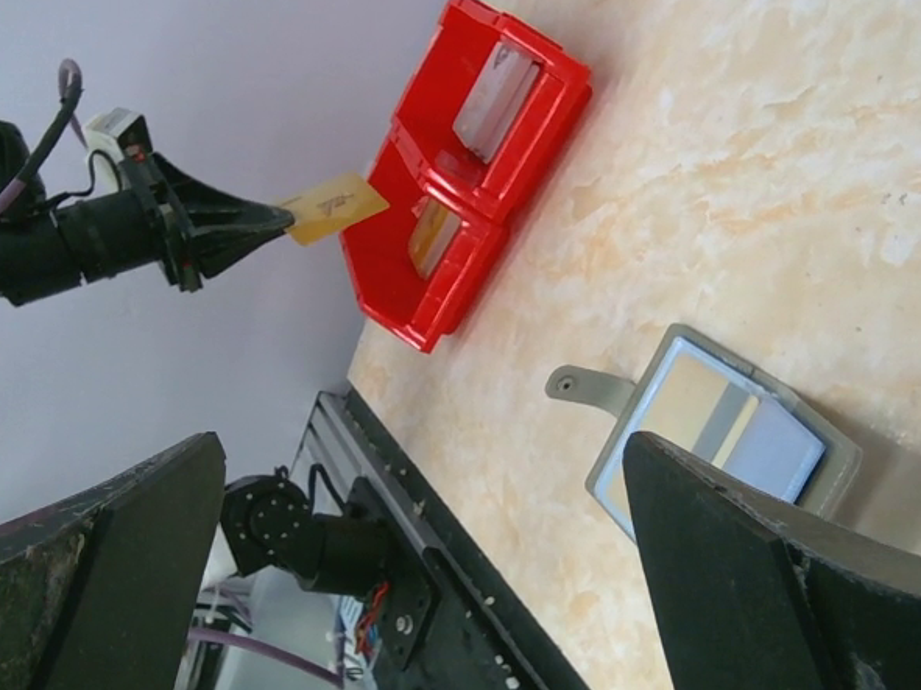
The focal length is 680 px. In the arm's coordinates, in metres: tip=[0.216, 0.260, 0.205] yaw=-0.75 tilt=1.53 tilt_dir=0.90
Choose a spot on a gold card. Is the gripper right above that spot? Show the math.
Gold card: pixel (334, 207)
Where the gripper would land: (900, 578)
Offset right in the image ≈ -0.247 m
Offset up in the image ≈ 0.336 m
Image right, in the arm's axes = (cos(yaw), sin(yaw)) = (cos(-0.75), sin(-0.75)) = (0.732, -0.682)
Image up, in the arm's axes = (-sin(yaw), cos(yaw)) = (0.682, 0.732)
Move = offset right × image right + offset up × image up = -0.247 × (0.732, -0.682) + 0.336 × (0.682, 0.732) = (0.048, 0.414) m
New position = tip + move = (0.216, 0.260) + (0.048, 0.414) = (0.264, 0.674) m
Distance to move = √(0.048² + 0.414²) = 0.417 m
Lined up (within 0.02 m)? 0.417 ≥ 0.02, so no
